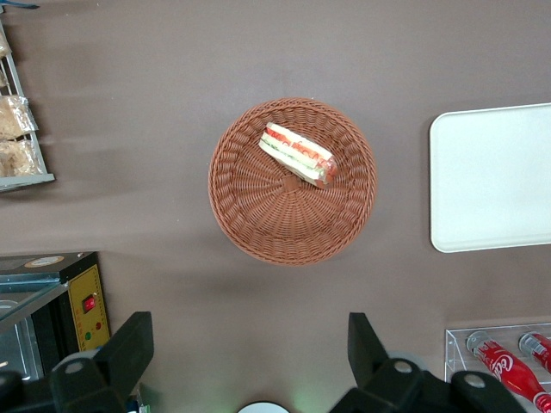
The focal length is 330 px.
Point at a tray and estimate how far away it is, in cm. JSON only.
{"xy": [491, 181], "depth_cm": 63.1}
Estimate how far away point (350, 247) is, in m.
0.660
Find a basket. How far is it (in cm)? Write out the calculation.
Pixel: (250, 207)
Edges: (208, 181), (376, 181)
Size in the image = 376 − 208 = 168 px
Physical size ≈ 29.3 cm
Distance from the camera = focal length × physical size / size in the image = 330 × 29.3 / 168 = 57.6 cm
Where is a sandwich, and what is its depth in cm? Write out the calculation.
Pixel: (299, 155)
Edges: (289, 170), (307, 138)
Size in the image = √((307 − 289)² + (170 − 138)²) = 37 px
Physical size ≈ 5.7 cm
Distance from the camera = focal length × physical size / size in the image = 330 × 5.7 / 37 = 50.8 cm
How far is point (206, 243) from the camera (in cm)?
66.1
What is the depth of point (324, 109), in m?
0.557
